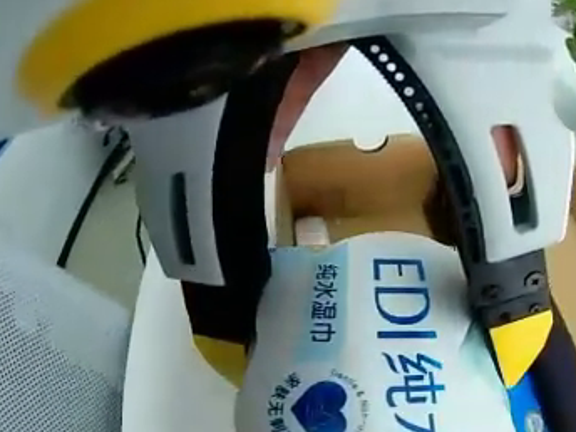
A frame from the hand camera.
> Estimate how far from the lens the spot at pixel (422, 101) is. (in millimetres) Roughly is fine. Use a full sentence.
The range from the camera to the spot at pixel (422, 101) is 63 mm.
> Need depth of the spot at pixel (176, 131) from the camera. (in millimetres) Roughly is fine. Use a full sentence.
The depth of the spot at pixel (176, 131) is 79 mm.
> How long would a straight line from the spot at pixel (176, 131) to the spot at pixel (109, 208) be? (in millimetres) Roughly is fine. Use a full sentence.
The Euclidean distance from the spot at pixel (176, 131) to the spot at pixel (109, 208) measures 1983 mm.
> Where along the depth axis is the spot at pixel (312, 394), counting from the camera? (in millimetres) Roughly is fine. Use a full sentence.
The distance between the lens and the spot at pixel (312, 394) is 77 mm.
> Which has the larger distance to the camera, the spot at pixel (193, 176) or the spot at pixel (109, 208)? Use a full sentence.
Of the spot at pixel (193, 176) and the spot at pixel (109, 208), the one sitting further away is the spot at pixel (109, 208).
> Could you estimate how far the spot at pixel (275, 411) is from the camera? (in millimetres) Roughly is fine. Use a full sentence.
The depth at the spot at pixel (275, 411) is 78 mm.
